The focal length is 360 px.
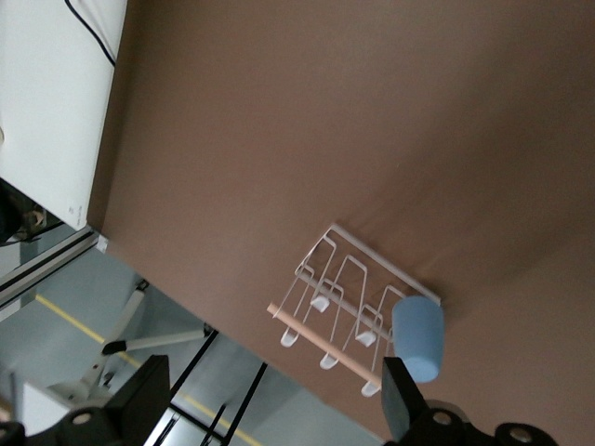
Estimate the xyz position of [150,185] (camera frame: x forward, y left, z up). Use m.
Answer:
(0.693, 0.290, 0.081)

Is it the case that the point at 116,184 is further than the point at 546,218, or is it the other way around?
the point at 116,184

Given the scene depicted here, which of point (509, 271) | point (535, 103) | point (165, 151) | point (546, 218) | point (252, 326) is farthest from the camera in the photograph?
point (252, 326)

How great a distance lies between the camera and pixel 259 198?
0.623 metres

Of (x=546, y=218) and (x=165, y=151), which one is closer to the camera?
(x=546, y=218)

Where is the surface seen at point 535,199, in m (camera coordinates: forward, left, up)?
(0.475, -0.312, 0.037)

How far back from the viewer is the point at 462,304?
0.591m

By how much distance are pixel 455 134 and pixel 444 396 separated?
0.523 meters

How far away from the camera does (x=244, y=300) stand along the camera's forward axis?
766 mm

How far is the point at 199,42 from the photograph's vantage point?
521 millimetres

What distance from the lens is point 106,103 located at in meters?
0.590

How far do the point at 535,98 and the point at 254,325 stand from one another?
650 millimetres

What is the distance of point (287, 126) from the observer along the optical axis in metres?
0.541

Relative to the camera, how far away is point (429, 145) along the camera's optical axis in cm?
48.6

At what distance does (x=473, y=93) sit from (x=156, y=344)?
1992mm

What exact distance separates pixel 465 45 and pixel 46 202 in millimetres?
813

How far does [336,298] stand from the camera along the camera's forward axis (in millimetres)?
674
